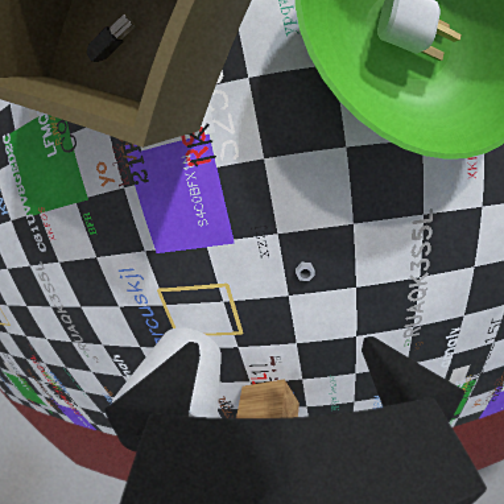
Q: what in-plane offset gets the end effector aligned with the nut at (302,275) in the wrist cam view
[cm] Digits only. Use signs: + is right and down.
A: 2.2, -0.3
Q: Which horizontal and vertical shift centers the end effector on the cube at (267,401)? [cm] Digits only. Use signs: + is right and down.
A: -0.4, 13.8
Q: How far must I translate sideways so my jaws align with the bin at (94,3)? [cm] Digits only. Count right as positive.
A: -13.8
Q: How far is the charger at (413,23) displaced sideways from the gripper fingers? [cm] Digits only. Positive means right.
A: 7.3
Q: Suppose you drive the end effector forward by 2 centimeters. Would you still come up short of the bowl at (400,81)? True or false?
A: True.
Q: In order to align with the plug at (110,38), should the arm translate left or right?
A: left
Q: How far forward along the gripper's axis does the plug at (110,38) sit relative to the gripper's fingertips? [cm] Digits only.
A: 6.3
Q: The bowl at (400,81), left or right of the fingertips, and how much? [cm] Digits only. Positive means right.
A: 8.1
